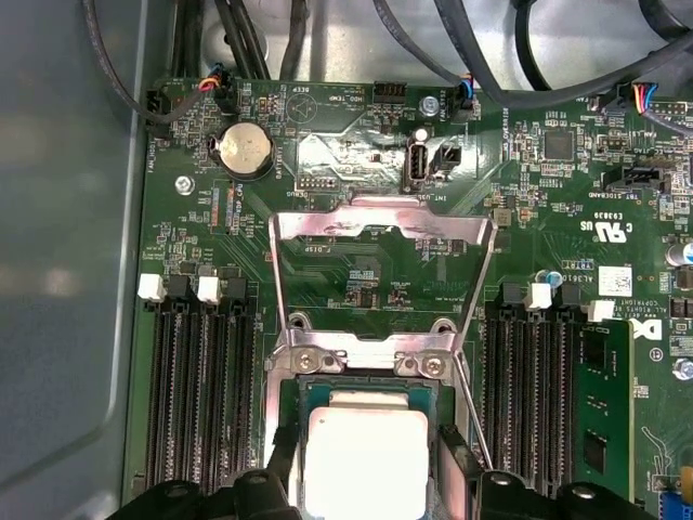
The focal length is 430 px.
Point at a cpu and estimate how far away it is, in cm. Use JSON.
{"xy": [363, 460], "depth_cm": 14.6}
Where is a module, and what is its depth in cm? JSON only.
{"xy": [601, 402], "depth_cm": 14.2}
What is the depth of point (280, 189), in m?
0.167
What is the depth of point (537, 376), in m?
0.158
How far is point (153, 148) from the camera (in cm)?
16.8
